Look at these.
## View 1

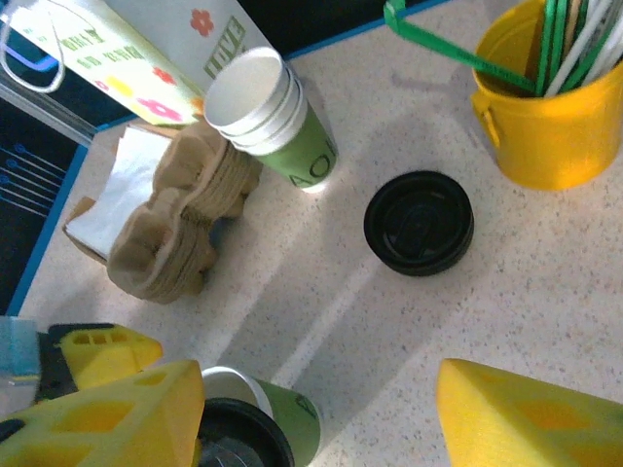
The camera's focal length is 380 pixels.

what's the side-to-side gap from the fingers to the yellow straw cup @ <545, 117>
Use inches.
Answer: Right by 5.7 inches
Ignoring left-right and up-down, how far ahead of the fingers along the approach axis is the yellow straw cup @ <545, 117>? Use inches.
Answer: 7.1 inches
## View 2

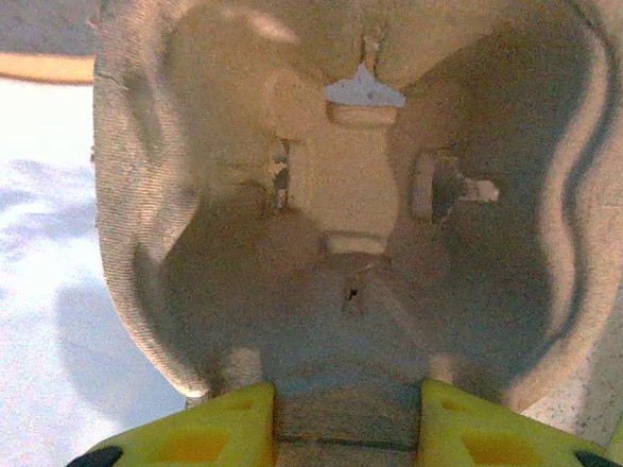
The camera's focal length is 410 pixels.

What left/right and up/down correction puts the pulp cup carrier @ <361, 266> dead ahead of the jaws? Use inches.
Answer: Right by 0.2 inches, up by 0.6 inches
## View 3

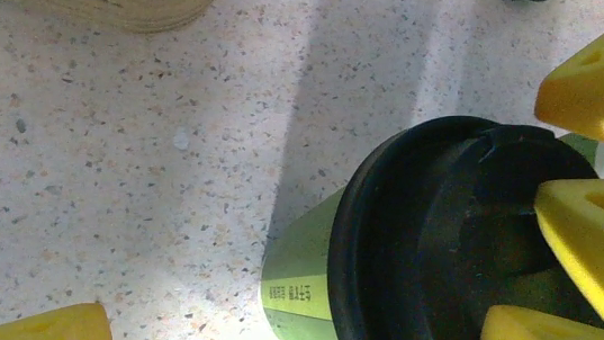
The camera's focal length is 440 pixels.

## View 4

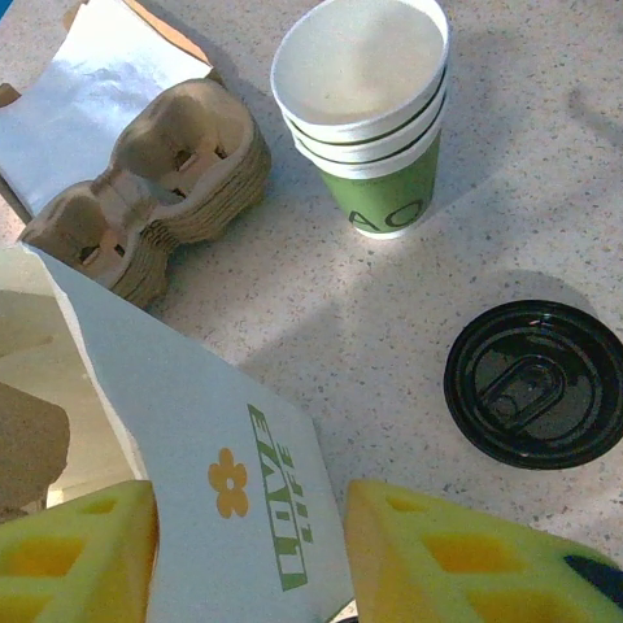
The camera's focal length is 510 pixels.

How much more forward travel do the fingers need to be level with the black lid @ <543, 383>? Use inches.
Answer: 6.6 inches
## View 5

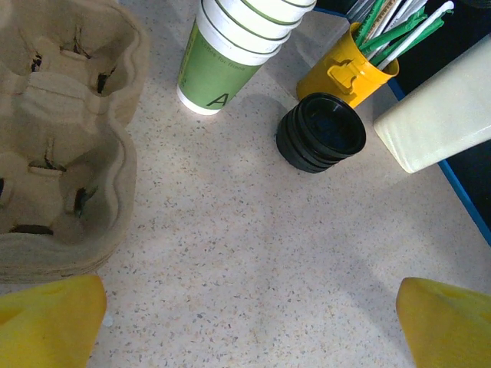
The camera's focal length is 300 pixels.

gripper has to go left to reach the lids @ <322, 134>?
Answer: No
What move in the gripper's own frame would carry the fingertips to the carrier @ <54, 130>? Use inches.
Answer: Left by 4.9 inches, up by 0.7 inches, forward by 4.4 inches
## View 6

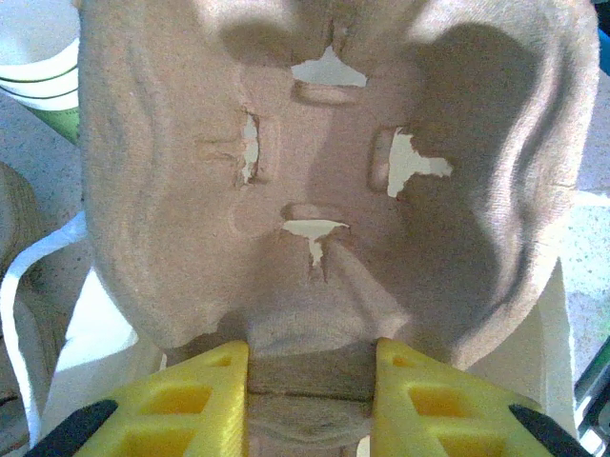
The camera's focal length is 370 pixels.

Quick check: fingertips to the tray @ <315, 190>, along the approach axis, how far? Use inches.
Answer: 2.0 inches
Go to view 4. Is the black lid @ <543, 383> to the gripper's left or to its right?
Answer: Right
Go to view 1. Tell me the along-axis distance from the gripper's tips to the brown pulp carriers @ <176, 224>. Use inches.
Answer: 11.9 inches
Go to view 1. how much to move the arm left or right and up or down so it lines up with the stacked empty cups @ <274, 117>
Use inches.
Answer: Left by 1.4 inches, up by 0.8 inches
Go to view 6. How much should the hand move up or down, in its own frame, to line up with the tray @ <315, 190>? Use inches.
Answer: Up by 1.1 inches
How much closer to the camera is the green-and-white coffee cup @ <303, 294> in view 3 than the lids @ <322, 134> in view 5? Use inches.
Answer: 8.8 inches
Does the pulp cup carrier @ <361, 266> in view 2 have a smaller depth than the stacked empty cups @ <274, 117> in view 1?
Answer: Yes
